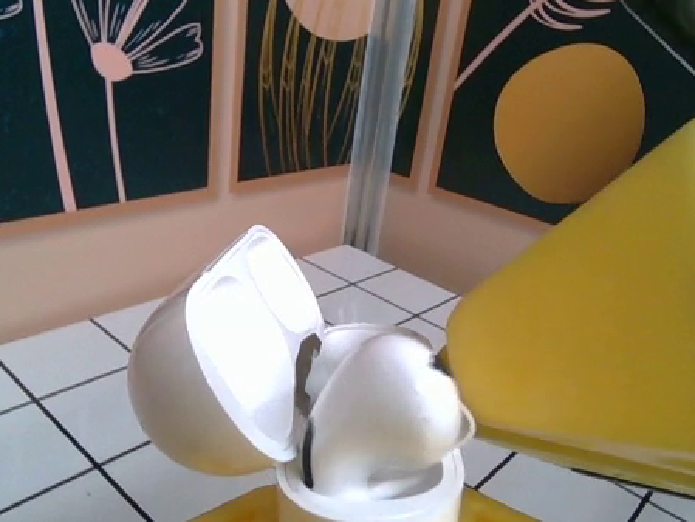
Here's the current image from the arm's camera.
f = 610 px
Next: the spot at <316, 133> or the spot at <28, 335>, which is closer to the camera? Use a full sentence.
Of the spot at <316, 133> and the spot at <28, 335>, nearest the camera position is the spot at <28, 335>.
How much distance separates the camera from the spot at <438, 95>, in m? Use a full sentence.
The spot at <438, 95> is at a depth of 0.819m.
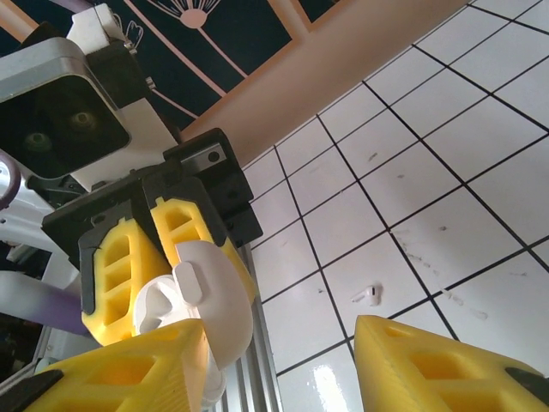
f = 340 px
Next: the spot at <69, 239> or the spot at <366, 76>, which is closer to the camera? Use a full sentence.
Of the spot at <69, 239> and the spot at <366, 76>, nearest the camera position is the spot at <69, 239>.
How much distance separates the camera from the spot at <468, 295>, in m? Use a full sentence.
The spot at <468, 295> is at a depth of 0.326m.
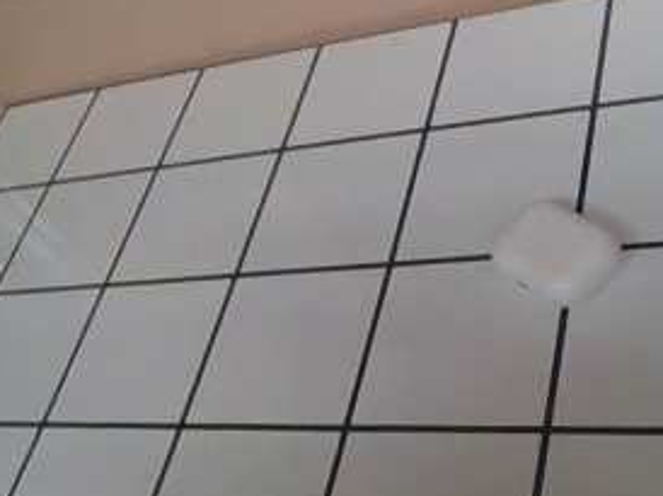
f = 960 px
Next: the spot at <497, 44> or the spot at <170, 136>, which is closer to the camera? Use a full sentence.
Of the spot at <497, 44> and the spot at <170, 136>, nearest the camera position is the spot at <497, 44>.
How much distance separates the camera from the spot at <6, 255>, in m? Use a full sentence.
The spot at <6, 255> is at a depth of 0.683m.
